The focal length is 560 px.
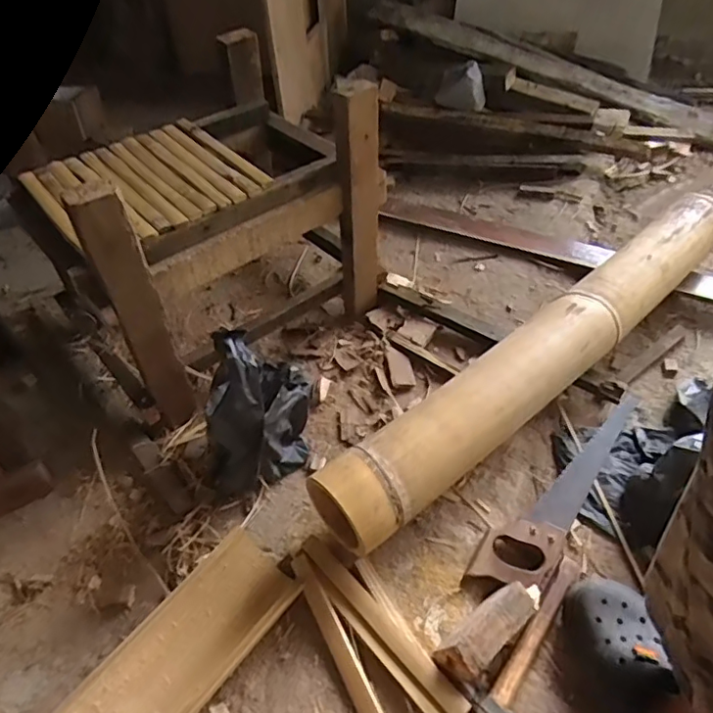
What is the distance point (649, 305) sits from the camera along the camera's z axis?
37.00 inches

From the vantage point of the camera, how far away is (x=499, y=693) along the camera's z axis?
644mm

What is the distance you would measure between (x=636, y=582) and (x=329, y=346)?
59.7 centimetres

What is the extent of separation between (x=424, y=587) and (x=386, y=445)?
0.196 meters

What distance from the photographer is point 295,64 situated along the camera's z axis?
55.21 inches

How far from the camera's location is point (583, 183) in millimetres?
1348

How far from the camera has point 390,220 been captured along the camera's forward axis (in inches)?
48.87

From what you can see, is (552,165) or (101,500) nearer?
(101,500)

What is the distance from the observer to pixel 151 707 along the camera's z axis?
0.638 m

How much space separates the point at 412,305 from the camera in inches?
41.45

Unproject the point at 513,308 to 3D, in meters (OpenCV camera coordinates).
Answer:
(0.302, -0.093, 1.081)

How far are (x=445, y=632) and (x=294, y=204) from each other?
24.38 inches

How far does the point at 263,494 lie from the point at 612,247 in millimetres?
906

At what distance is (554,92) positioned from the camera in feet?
4.925

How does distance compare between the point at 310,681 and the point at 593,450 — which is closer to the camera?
the point at 310,681

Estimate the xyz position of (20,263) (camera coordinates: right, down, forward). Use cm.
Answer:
(-72.5, -20.0, 121.1)

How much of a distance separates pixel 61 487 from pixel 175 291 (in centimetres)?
35.1

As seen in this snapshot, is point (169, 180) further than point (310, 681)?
Yes

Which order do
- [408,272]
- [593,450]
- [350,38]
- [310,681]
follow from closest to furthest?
1. [310,681]
2. [593,450]
3. [408,272]
4. [350,38]

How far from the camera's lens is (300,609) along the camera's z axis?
70.4 cm

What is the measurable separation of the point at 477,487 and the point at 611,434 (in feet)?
0.859

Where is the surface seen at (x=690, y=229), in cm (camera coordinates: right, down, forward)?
(62.1, -23.5, 104.3)

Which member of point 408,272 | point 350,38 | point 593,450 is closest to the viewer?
point 593,450
